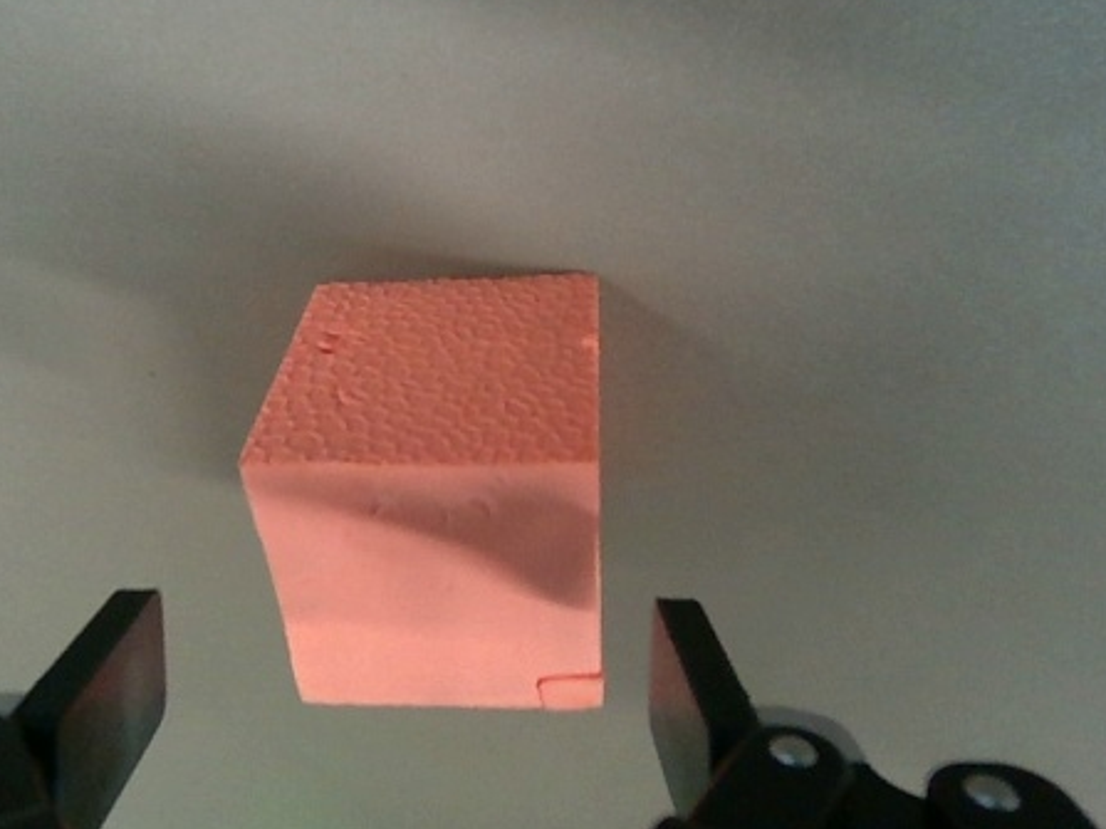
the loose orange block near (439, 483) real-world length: 8.4 centimetres
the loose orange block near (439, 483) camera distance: 15.7 centimetres
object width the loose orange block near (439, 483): 5.9 centimetres
